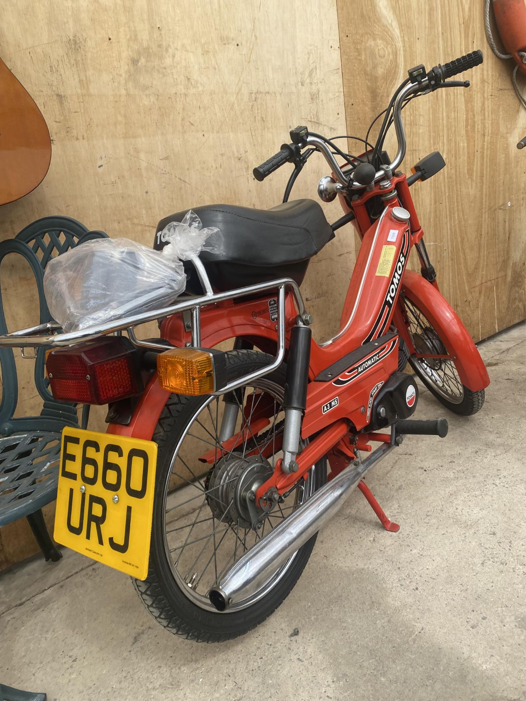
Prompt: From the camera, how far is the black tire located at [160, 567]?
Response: I'd estimate 132 cm.

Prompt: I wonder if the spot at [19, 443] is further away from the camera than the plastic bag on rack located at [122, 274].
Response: yes

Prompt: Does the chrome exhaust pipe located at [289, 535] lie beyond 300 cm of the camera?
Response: no

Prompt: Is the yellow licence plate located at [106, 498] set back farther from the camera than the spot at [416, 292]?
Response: no

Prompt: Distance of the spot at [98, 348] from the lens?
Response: I'd estimate 126 cm.

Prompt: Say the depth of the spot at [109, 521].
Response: I'd say 129 cm.

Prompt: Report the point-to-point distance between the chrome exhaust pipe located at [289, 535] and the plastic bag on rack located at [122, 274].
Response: It's about 63 cm.

